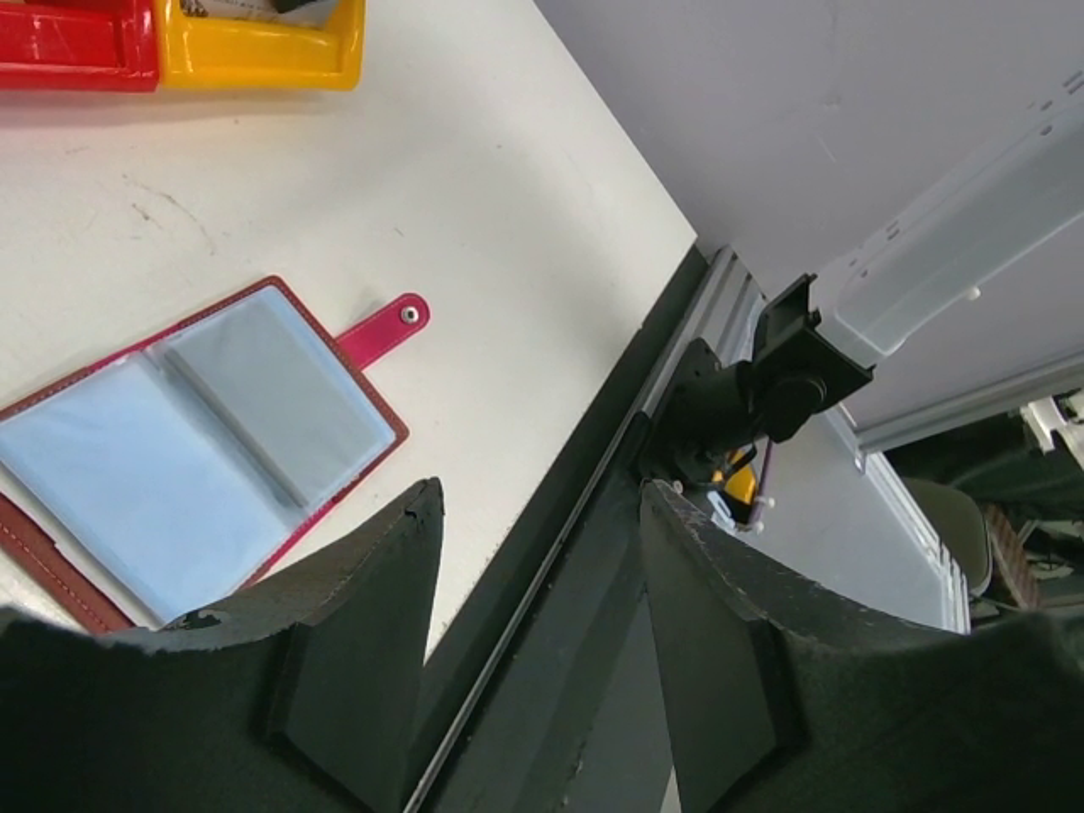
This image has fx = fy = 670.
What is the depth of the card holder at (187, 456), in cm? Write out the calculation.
Actual size ≈ 13.6 cm
Opposite edges: (66, 536), (340, 352)
Apparent size = √((340 − 66)² + (536 − 352)²) = 330 px
Depth = focal length × actual size / apparent size = 670 × 13.6 / 330 = 27.6 cm
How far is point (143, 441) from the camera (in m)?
0.25
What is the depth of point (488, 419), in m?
0.39
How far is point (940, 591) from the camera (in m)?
0.84
